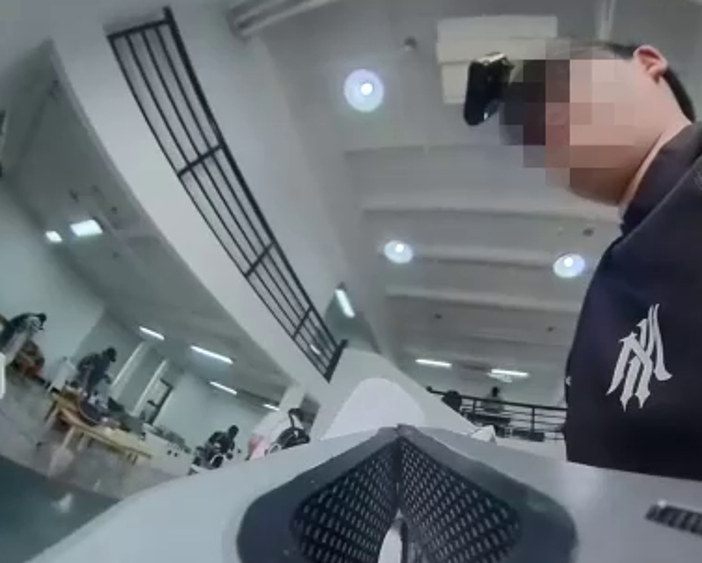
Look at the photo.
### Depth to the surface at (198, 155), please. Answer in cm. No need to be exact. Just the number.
296

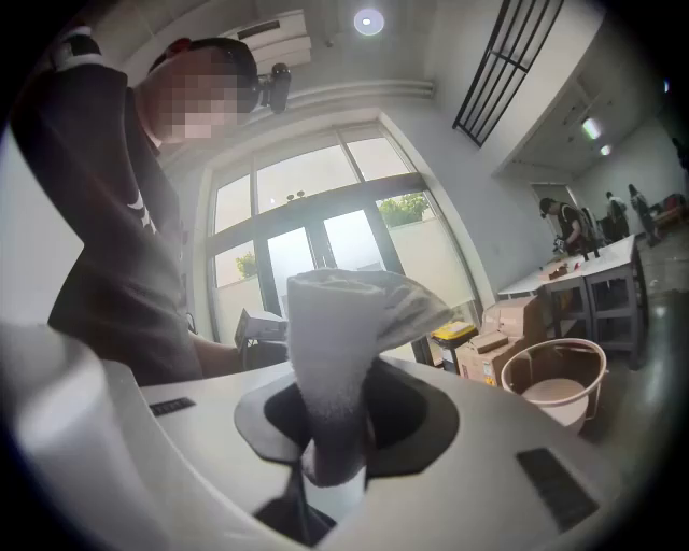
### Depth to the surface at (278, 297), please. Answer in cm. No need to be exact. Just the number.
198

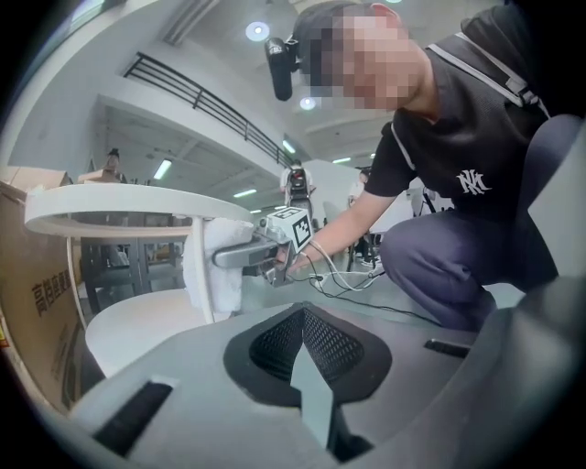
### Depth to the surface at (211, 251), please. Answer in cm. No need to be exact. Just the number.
17

